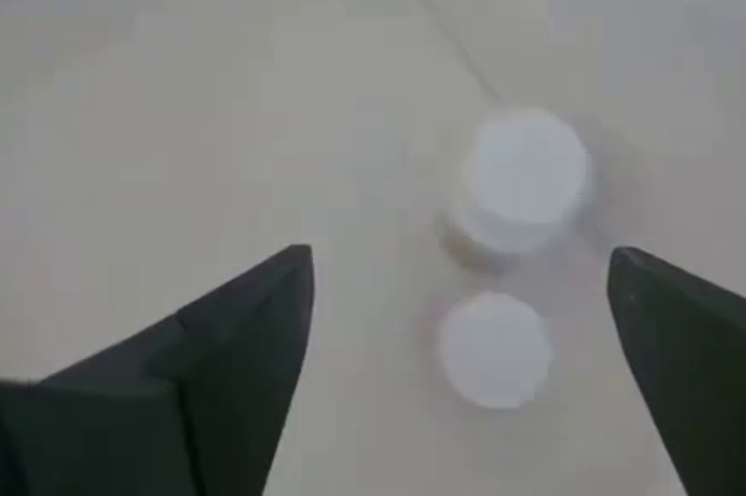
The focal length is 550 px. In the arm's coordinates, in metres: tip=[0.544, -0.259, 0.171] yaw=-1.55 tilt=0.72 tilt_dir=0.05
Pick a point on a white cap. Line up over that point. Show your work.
White cap: at (497, 351)
Spot straight below the gripper: (447, 331)
Gap right in the image ≈ 0.017 m
Gap up in the image ≈ -0.007 m
Image right, in the arm's axes = (cos(yaw), sin(yaw)) = (cos(-1.55), sin(-1.55)) = (0.021, -1.000)
Image up, in the arm's axes = (-sin(yaw), cos(yaw)) = (1.000, 0.021)
Move = gap right · image right + gap up · image up = 0.017 · (0.021, -1.000) + (-0.007) · (1.000, 0.021) = (-0.007, -0.017) m
Goal = tip + move = (0.544, -0.259) + (-0.007, -0.017) = (0.537, -0.276) m
Length of the move = √((-0.007)² + (-0.017)²) = 0.018 m
Lined up already (within 0.02 m)? 0.018 < 0.02, so yes
